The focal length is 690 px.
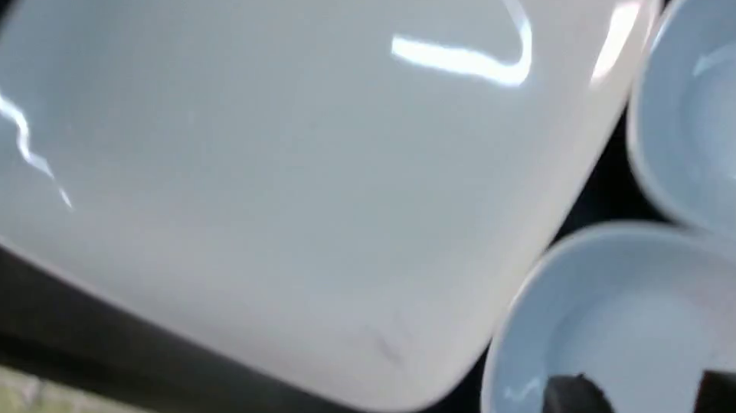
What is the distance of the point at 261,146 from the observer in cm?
31.1

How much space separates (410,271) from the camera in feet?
0.997

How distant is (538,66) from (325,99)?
95mm

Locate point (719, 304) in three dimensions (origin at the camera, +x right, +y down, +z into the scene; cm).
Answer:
(15.1, 4.2, 29.2)

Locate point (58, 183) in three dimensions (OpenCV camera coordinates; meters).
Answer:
(-0.136, -0.010, 0.313)

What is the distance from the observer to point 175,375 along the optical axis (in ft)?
1.010

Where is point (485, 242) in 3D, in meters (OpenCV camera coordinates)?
(0.052, 0.016, 0.302)

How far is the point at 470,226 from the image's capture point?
11.92 inches

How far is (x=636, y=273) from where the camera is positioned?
30.0 centimetres

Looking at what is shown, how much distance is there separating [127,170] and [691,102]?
25.1 cm

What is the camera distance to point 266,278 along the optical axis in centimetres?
30.6

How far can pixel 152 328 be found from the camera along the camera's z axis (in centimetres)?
30.8

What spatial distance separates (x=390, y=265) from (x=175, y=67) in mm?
130

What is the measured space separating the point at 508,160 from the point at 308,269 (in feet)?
0.330

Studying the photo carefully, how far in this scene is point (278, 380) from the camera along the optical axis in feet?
1.001

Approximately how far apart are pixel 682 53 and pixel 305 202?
17.4cm

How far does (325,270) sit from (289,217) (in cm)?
2.8

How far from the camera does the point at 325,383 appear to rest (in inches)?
11.79
